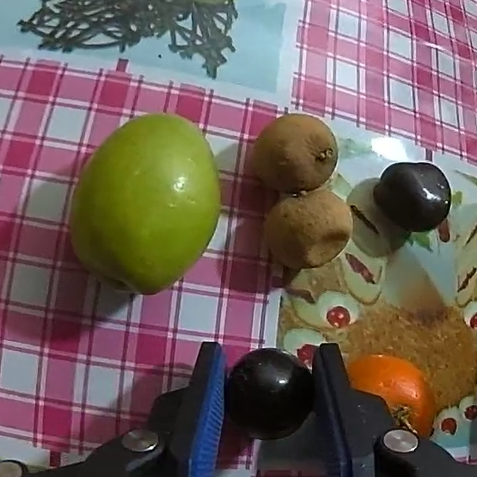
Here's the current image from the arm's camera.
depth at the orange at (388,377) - 12.1 centimetres
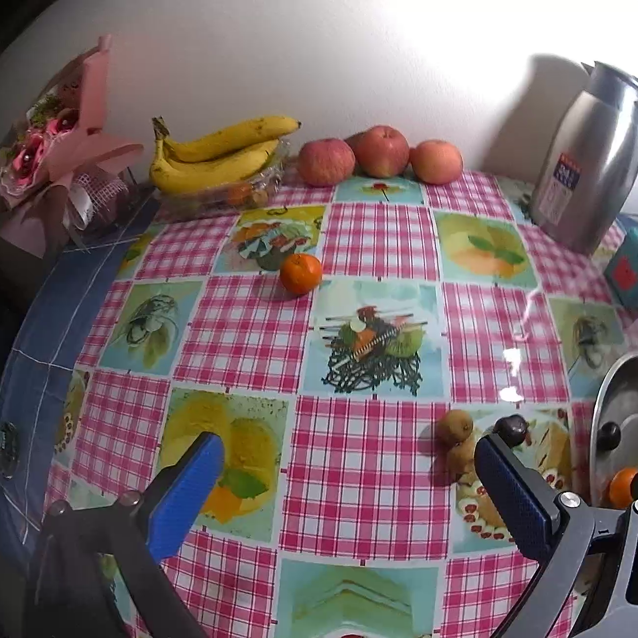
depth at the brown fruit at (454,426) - 19.8 centimetres
